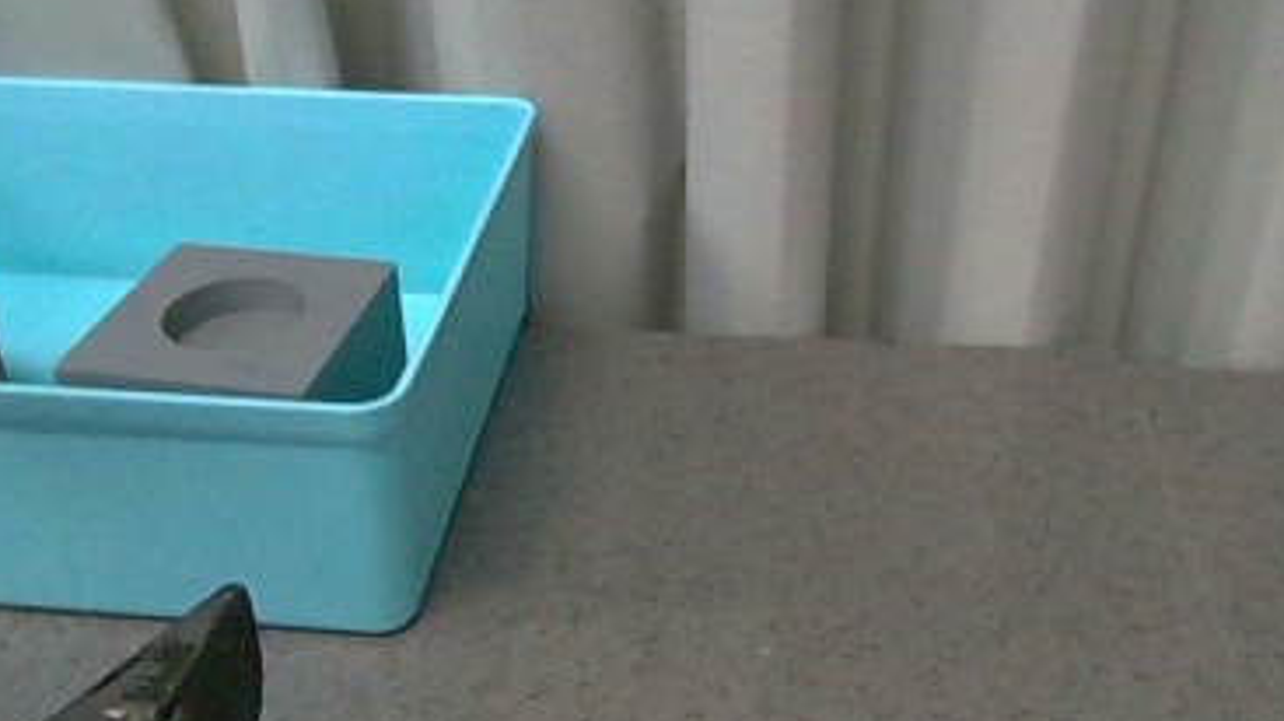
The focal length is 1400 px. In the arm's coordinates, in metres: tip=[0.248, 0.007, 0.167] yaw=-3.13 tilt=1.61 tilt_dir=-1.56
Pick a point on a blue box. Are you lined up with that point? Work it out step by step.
Blue box: at (29, 495)
Where the gripper would land, going straight down: below the picture
Error right in the picture ≈ -0.225 m
Error up in the picture ≈ 0.287 m
Picture right, in the arm's axes = (cos(yaw), sin(yaw)) = (cos(-3.13), sin(-3.13)) = (-1.000, -0.012)
Picture up, in the arm's axes = (-sin(yaw), cos(yaw)) = (0.012, -1.000)
Move = error right × picture right + error up × picture up = -0.225 × (-1.000, -0.012) + 0.287 × (0.012, -1.000) = (0.228, -0.284) m
Goal = tip + move = (0.248, 0.007) + (0.228, -0.284) = (0.476, -0.277) m
Distance to move = √(0.228² + (-0.284)²) = 0.364 m
Lined up (within 0.02 m)? 0.364 ≥ 0.02, so no
